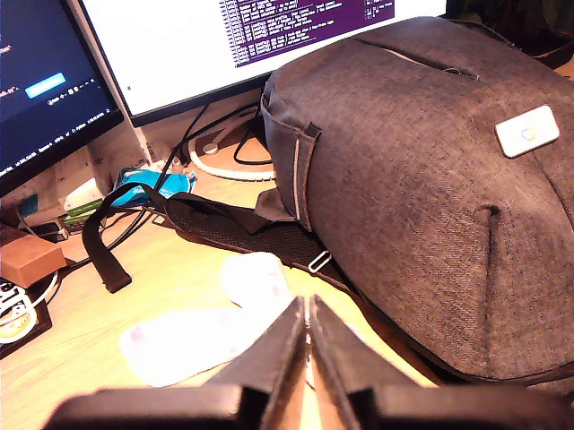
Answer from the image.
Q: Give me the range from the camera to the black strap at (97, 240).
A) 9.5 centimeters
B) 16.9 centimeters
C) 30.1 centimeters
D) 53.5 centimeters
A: D
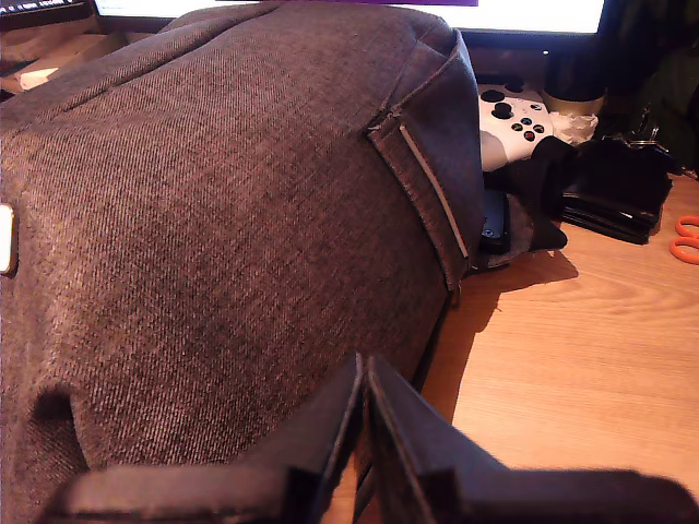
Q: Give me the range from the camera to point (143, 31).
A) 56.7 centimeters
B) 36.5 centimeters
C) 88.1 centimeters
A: A
